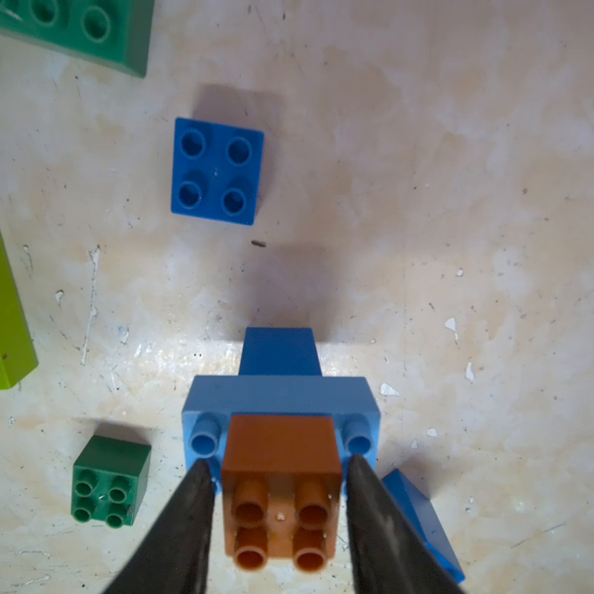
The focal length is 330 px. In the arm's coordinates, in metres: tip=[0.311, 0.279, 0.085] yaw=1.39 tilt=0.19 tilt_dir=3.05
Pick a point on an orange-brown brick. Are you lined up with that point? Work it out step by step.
Orange-brown brick: pixel (283, 448)
Where the gripper would land: (279, 475)
Gap right in the picture ≈ 0.001 m
Gap up in the picture ≈ 0.011 m
Picture right, in the arm's axes = (cos(yaw), sin(yaw)) = (cos(1.39), sin(1.39)) = (0.180, 0.984)
Picture up, in the arm's axes = (-sin(yaw), cos(yaw)) = (-0.984, 0.180)
Move = gap right · picture right + gap up · picture up = 0.001 · (0.180, 0.984) + 0.011 · (-0.984, 0.180) = (-0.011, 0.003) m
New position = tip + move = (0.311, 0.279) + (-0.011, 0.003) = (0.300, 0.282) m
Length of the move = √((-0.011)² + 0.003²) = 0.011 m
Lined up (within 0.02 m)? 0.011 < 0.02, so yes
